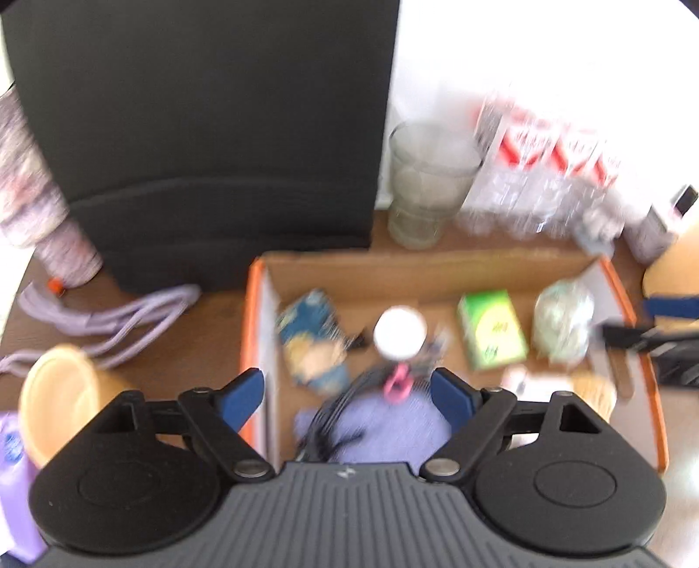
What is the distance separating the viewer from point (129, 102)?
137 millimetres

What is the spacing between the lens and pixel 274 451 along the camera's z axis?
0.691ft

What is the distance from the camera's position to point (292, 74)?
139mm

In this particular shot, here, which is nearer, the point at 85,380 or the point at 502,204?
the point at 85,380

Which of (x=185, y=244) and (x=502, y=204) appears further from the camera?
(x=502, y=204)

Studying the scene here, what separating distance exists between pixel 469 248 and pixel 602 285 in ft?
0.510

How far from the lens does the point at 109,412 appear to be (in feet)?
0.239

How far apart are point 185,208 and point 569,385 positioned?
325 mm

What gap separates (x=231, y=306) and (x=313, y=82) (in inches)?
8.41

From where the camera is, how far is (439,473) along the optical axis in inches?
2.23

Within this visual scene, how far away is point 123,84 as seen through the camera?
12.6 cm

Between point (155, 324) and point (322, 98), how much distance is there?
0.251 m

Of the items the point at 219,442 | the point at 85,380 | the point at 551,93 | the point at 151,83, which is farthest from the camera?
the point at 551,93

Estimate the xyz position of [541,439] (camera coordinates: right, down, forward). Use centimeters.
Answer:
(4.6, 3.5, 6.2)

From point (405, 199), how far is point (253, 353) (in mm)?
193

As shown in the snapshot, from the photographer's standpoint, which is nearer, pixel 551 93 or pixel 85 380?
pixel 85 380

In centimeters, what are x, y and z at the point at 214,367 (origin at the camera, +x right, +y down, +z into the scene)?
(-11.5, 6.5, 26.2)

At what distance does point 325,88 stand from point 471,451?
0.553ft

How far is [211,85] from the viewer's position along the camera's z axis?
14.0 centimetres

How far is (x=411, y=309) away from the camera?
0.965 feet

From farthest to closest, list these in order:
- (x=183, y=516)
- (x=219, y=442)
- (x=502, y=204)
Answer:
(x=502, y=204) > (x=219, y=442) > (x=183, y=516)

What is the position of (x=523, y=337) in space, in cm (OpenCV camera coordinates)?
(17.0, 4.4, 28.1)

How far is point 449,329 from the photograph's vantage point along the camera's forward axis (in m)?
0.286
